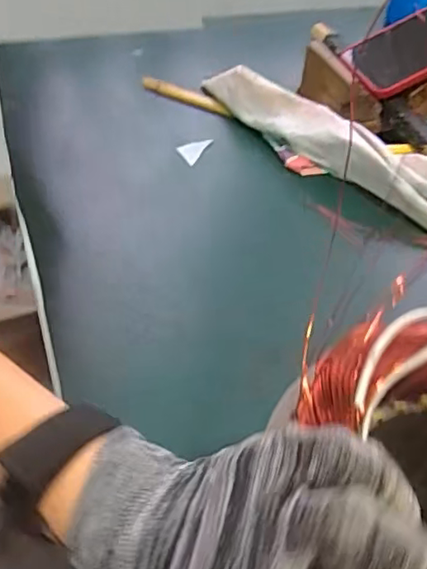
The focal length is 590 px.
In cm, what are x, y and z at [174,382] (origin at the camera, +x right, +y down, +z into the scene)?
(-2.9, 7.3, 43.4)

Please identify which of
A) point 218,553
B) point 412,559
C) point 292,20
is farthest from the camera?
point 292,20

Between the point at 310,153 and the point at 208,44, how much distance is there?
0.25 meters

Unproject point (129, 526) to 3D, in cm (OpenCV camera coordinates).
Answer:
(-3.1, 8.9, 21.2)

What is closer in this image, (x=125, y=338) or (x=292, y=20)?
(x=125, y=338)

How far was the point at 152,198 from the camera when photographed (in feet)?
1.77

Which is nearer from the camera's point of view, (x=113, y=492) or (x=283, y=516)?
(x=283, y=516)

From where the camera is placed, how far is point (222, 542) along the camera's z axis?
0.553 ft

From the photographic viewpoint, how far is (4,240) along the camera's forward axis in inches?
44.71

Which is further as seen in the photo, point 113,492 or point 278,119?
point 278,119

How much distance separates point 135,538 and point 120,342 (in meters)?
0.24

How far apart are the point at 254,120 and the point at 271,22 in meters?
0.21

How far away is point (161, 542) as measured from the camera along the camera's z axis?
19.2 cm

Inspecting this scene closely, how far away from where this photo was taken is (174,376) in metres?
0.43

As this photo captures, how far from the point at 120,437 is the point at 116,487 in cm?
2.3

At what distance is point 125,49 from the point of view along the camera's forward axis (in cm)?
69.8

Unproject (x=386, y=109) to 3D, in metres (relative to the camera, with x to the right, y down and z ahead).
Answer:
(0.174, -0.175, 0.599)

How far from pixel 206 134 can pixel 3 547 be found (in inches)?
32.55

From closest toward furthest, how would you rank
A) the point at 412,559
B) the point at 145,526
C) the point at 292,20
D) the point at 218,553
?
the point at 412,559 → the point at 218,553 → the point at 145,526 → the point at 292,20

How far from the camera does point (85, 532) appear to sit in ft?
0.72

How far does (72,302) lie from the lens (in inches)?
17.88

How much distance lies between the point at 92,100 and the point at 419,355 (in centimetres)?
51.0

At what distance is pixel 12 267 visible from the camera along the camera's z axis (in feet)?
3.69
